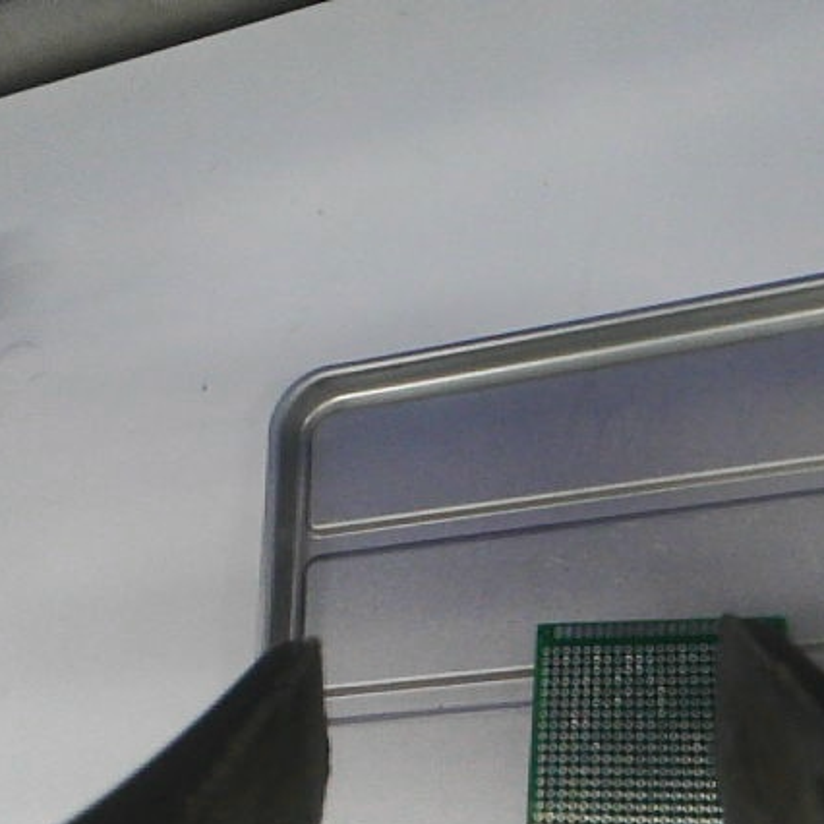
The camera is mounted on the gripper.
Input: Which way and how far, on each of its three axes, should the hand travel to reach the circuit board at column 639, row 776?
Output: right: 2.9 cm; down: 7.4 cm; forward: 7.5 cm
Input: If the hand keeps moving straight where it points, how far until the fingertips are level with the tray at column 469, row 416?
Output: roughly 15.0 cm
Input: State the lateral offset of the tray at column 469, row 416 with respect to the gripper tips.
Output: left: 1.1 cm
